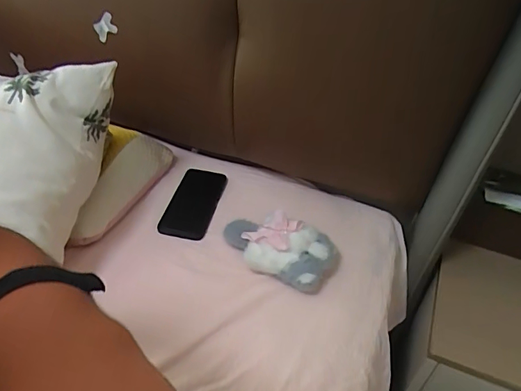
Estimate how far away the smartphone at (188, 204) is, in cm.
75.7
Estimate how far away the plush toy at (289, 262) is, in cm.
64.9
